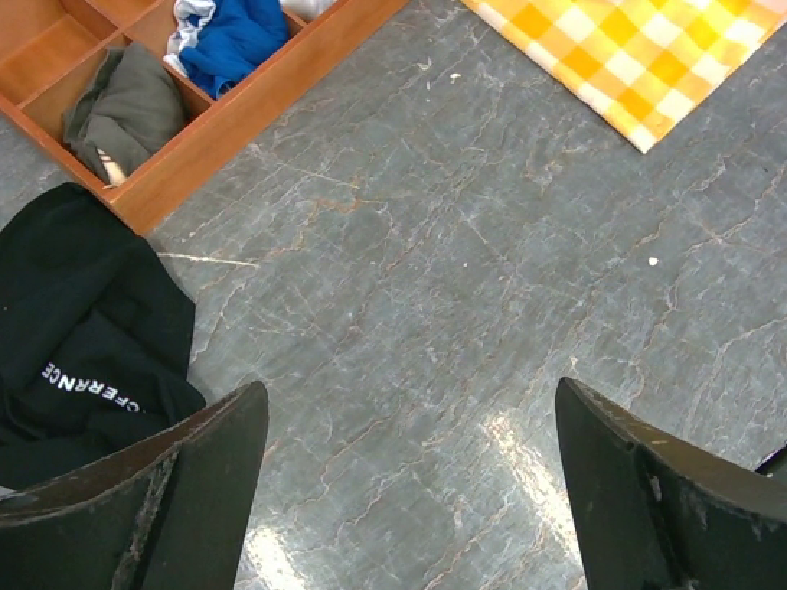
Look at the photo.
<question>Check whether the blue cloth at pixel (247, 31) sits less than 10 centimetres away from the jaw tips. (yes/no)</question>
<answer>No</answer>
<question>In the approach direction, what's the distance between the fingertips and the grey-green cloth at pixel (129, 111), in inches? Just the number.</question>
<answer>9.5</answer>
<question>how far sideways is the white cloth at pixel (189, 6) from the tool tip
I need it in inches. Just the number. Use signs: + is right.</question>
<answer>-5.9</answer>
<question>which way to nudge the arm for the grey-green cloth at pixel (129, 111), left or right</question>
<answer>left</answer>
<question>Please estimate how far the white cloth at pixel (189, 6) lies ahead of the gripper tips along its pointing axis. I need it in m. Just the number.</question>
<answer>0.321</answer>
